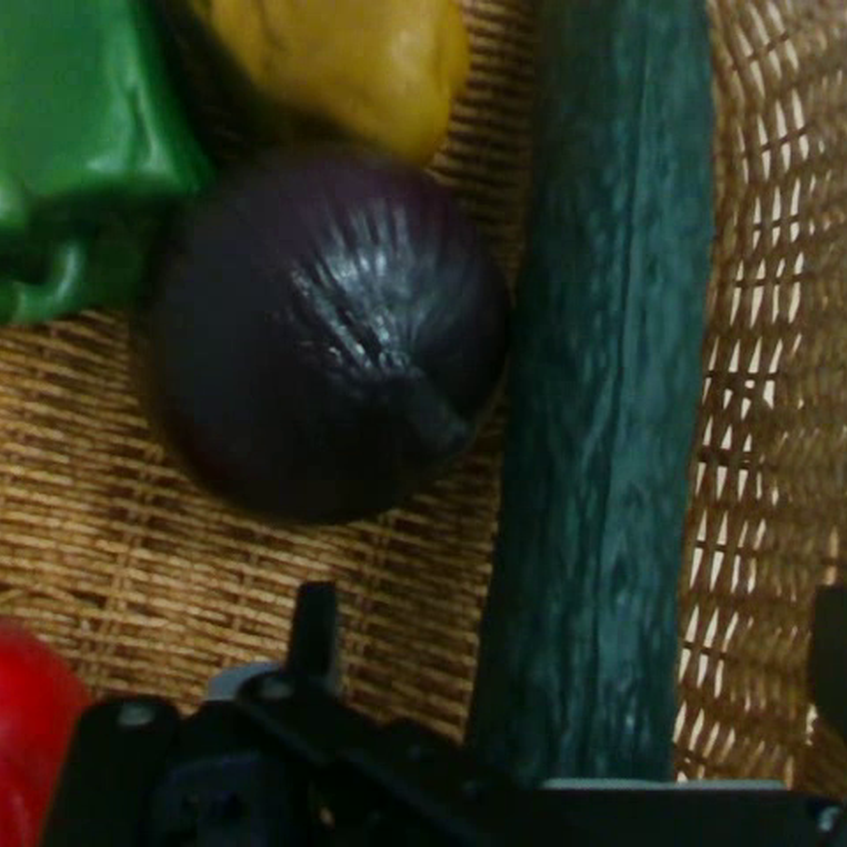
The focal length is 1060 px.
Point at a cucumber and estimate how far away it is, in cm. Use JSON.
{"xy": [577, 660], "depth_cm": 18.3}
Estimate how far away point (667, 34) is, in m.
0.222
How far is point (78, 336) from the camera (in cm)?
27.0
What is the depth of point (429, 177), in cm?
22.2
